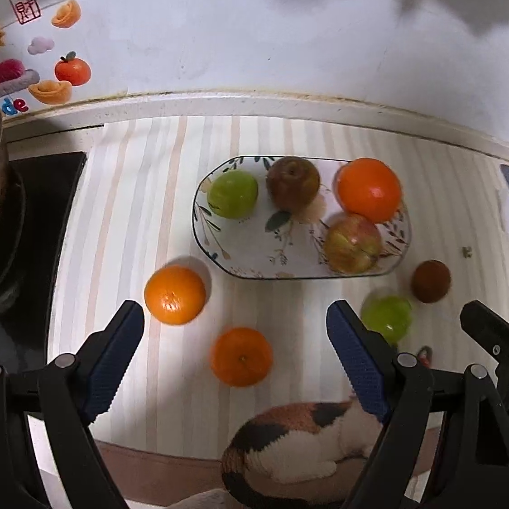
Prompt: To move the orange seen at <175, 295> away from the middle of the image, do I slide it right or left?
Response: left

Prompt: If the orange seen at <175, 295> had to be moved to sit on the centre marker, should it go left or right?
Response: right

